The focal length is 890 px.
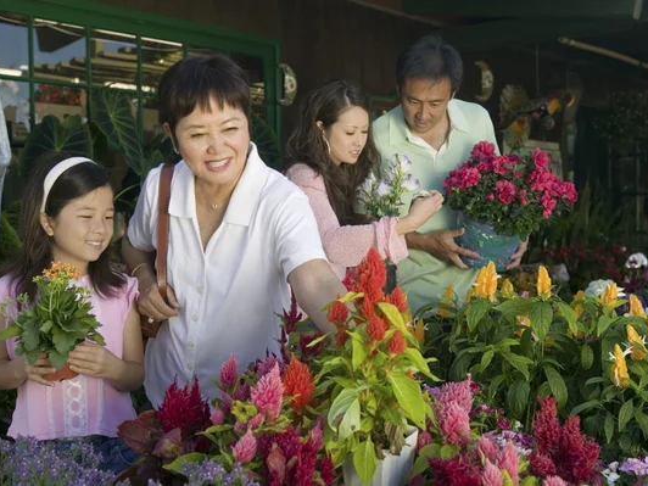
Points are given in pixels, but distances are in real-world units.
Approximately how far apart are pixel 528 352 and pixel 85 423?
135 centimetres

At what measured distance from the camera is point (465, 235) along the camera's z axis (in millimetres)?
3552

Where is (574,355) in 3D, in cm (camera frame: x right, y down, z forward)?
(74, 33, 265)

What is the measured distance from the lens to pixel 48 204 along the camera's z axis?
2880 mm

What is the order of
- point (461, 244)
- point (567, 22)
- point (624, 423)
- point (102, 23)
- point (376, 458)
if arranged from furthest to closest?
point (567, 22), point (102, 23), point (461, 244), point (624, 423), point (376, 458)

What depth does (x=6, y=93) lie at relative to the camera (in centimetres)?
544

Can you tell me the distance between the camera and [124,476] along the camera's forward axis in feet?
6.64

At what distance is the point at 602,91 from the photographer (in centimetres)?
1158

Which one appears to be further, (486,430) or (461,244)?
(461,244)

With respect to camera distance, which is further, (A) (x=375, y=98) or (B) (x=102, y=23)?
(A) (x=375, y=98)

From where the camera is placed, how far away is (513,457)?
171cm

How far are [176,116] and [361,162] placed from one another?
1231 mm

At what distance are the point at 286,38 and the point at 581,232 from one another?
3.32 m

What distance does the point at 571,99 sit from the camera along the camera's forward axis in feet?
32.2

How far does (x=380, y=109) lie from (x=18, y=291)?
18.6ft

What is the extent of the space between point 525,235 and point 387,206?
619mm

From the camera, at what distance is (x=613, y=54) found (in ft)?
29.6

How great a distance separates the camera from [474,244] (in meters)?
3.52

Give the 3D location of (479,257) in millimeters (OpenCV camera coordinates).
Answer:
(616, 58, 3539)

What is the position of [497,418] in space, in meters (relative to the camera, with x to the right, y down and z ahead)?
(0.45, 0.46, 2.33)

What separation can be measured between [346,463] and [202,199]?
43.8 inches

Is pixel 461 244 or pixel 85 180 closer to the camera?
pixel 85 180

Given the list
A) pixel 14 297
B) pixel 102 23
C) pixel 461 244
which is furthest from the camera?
pixel 102 23
